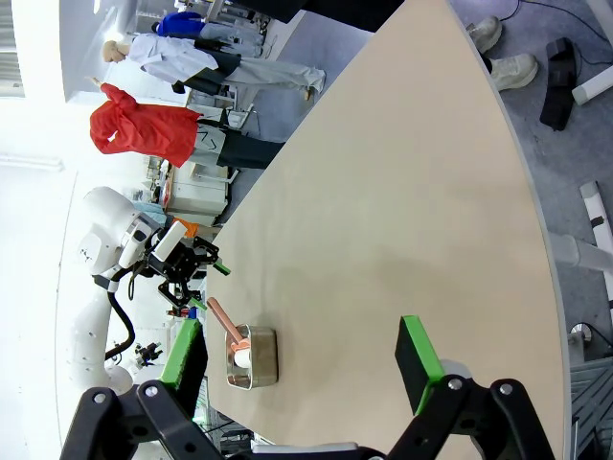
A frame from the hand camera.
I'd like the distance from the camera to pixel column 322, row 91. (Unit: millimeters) The camera is 2452 mm from pixel column 322, row 91.
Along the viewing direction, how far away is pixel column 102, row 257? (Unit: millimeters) It's roughly 605 mm from the lens.
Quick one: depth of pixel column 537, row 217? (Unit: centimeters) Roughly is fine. About 23 cm from the camera.
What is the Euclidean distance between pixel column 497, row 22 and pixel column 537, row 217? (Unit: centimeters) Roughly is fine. Looks like 126 cm.
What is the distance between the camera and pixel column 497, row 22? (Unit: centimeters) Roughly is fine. It's 101 cm away.
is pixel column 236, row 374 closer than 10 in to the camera No.
